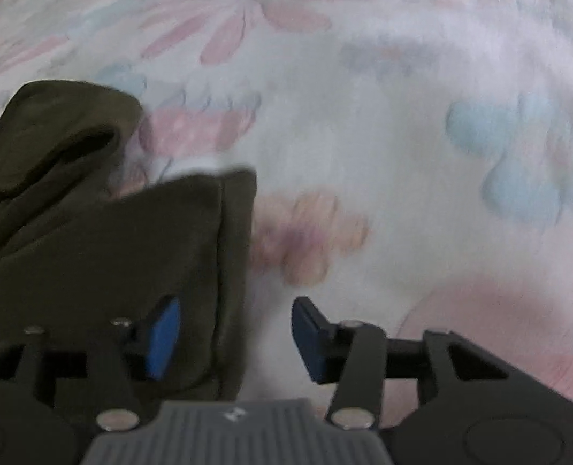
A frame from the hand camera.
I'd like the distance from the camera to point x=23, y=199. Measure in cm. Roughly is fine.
27 cm
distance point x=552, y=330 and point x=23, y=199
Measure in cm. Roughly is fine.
36 cm
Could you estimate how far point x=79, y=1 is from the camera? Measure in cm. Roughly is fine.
70 cm
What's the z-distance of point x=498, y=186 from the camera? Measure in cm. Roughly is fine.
22 cm
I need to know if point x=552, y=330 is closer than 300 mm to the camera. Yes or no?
yes
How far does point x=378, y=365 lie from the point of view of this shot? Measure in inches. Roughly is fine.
3 in
